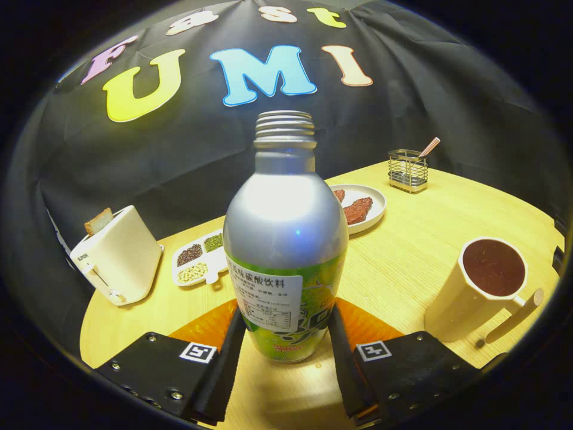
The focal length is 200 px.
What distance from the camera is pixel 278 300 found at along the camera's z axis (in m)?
0.083

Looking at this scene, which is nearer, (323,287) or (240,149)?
(323,287)

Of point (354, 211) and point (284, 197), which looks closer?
point (284, 197)

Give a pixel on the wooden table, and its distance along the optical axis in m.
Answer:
[413,251], 0.250 m

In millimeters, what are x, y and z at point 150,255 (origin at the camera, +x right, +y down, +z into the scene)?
(-280, 93, 325)

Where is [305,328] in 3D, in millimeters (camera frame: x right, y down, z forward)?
(11, 77, 97)

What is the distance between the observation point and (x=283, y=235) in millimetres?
74

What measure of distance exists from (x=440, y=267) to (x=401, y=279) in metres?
0.071

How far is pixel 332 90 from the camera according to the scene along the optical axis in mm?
551

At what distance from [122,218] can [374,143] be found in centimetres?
85.5

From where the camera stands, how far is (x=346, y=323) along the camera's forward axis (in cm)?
9.6

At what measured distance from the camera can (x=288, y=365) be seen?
138 mm

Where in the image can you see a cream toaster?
[118, 257]

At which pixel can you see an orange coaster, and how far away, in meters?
[200,328], 0.090 meters

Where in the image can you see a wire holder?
[409, 171]

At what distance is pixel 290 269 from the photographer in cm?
7.6

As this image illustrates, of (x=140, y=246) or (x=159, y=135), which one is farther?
(x=159, y=135)

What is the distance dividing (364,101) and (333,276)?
2.658ft

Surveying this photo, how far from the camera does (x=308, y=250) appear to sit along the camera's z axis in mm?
76

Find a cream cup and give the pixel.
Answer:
[487, 286]

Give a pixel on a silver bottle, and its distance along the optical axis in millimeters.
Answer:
(285, 239), 74 millimeters

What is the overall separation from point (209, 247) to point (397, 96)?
1.015 m

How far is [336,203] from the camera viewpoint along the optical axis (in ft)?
0.293
